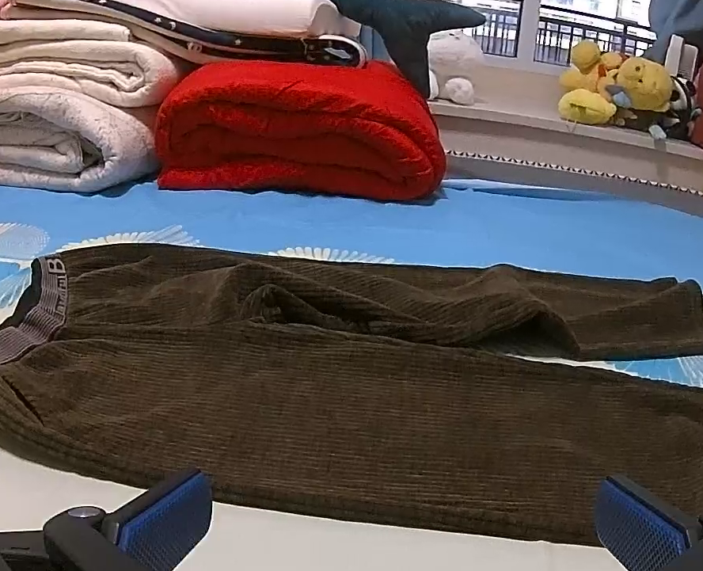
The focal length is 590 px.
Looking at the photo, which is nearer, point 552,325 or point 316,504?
point 316,504

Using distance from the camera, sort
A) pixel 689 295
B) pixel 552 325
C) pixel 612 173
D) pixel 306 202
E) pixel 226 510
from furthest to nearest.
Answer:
pixel 612 173 > pixel 306 202 > pixel 689 295 > pixel 552 325 > pixel 226 510

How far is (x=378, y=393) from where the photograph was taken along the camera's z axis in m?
0.529

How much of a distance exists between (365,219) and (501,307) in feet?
1.460

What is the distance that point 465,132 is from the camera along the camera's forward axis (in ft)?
5.035

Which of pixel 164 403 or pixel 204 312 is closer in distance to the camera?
pixel 164 403

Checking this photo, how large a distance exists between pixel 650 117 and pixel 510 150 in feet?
1.556

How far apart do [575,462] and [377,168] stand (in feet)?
2.527

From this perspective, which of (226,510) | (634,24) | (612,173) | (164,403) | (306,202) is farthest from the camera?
(634,24)

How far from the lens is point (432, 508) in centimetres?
38.2

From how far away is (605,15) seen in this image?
2126 millimetres

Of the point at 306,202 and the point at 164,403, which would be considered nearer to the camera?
the point at 164,403

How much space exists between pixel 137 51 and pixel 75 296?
669 millimetres

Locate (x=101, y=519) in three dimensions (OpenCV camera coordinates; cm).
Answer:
(-4.3, 3.8, 8.7)

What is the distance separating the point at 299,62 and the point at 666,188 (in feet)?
3.461

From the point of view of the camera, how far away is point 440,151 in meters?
1.108

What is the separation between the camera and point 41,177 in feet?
3.703

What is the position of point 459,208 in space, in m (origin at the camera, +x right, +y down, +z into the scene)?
(0.205, -0.149, 1.119)

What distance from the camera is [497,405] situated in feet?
1.694

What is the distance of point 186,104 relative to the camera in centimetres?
106.0

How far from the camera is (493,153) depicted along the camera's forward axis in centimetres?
153.8

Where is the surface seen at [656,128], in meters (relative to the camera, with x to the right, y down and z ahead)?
(0.870, -0.474, 1.513)

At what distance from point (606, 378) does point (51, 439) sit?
512 mm
